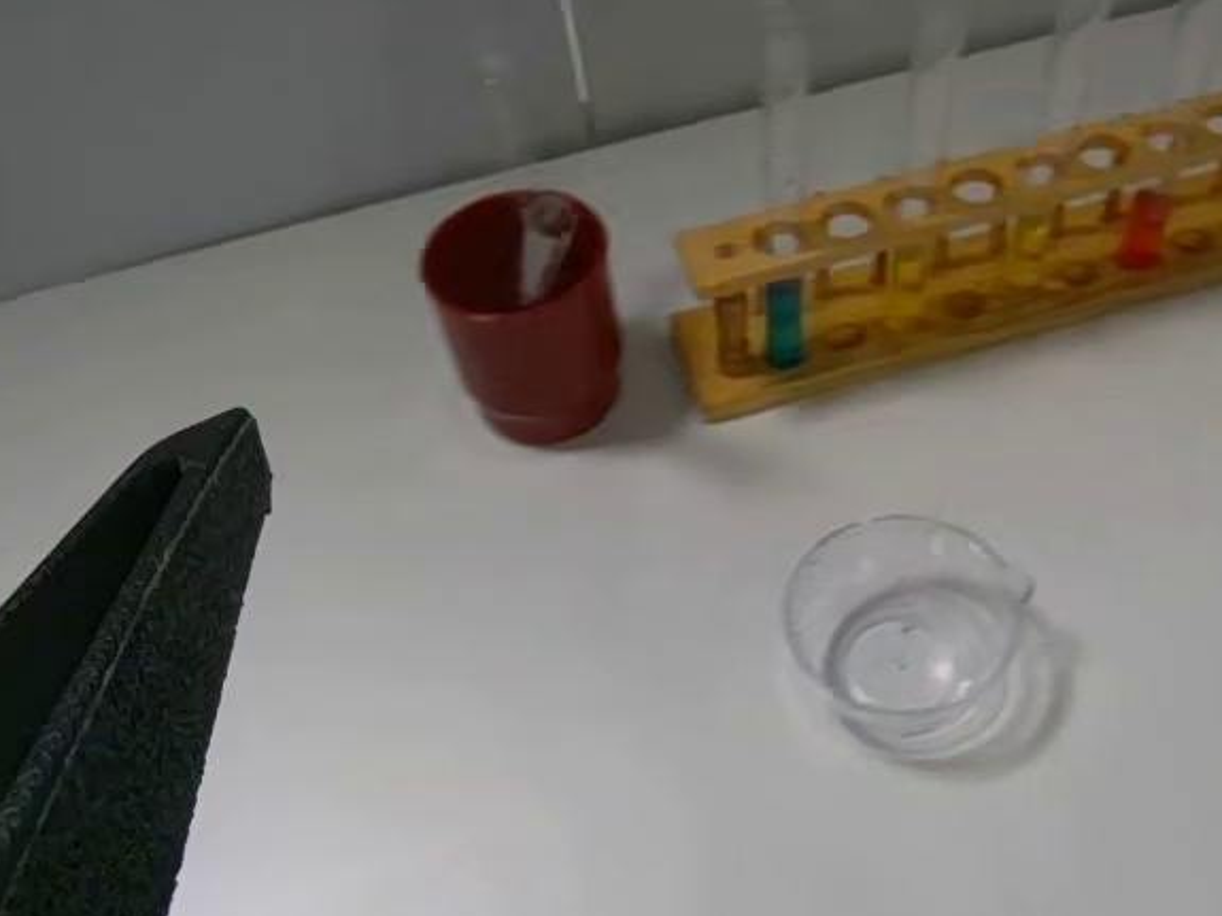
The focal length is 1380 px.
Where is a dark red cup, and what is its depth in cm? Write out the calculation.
Location: (532, 347)
Opposite edges: (506, 192), (537, 445)
Apparent size = √((537 − 506)² + (445 − 192)²) = 255 px
True size ≈ 11.3 cm
Depth = focal length × true size ÷ apparent size = 1380 × 11.3 ÷ 255 = 61.2 cm
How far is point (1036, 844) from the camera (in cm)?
49.0
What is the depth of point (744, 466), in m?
0.60
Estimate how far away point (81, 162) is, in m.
0.70
